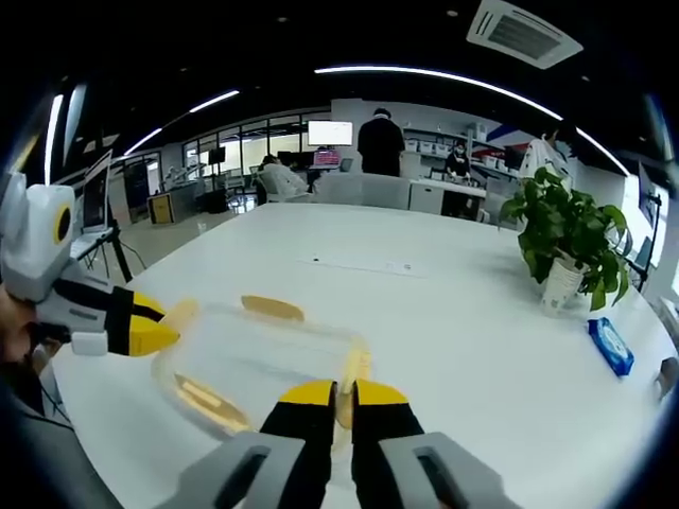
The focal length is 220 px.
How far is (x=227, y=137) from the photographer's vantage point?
4.226 metres

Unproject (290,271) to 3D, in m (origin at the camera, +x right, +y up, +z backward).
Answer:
(-0.108, -0.003, -0.464)

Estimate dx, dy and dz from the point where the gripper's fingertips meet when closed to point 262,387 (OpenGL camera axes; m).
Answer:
(-0.092, -0.066, -0.070)

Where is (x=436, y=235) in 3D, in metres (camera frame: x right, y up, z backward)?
(0.322, 0.117, -0.696)

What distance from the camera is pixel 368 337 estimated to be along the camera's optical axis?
0.991 ft

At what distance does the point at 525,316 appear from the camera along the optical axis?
0.320 meters

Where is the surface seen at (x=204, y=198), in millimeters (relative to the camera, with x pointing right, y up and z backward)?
(-2862, 1508, -3848)

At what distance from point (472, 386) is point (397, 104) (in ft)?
15.664

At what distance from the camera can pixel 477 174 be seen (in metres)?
3.623

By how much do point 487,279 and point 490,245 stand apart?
0.297m

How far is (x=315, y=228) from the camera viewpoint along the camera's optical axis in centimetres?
72.6

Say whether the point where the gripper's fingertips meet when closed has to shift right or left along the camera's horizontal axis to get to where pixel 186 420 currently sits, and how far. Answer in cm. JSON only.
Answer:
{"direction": "left", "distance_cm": 18.6}

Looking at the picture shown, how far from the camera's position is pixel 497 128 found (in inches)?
122.81

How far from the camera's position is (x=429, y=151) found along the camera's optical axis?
3685 mm

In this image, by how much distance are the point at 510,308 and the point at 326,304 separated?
0.367 meters

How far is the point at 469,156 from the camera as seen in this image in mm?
3526

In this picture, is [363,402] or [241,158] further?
[241,158]

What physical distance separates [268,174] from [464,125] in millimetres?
4000

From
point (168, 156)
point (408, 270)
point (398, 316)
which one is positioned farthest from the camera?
point (168, 156)

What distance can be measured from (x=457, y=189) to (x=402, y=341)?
2799 mm

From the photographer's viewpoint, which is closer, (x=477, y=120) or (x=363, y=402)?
(x=363, y=402)

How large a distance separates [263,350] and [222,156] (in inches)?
170.66

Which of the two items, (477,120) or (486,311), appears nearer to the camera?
(486,311)

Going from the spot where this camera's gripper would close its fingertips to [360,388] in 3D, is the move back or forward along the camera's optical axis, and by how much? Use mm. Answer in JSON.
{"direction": "back", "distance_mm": 33}

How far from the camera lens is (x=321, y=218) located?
82.6cm

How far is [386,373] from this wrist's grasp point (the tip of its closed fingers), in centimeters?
14.5

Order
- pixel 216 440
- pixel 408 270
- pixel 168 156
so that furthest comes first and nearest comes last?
pixel 168 156
pixel 408 270
pixel 216 440
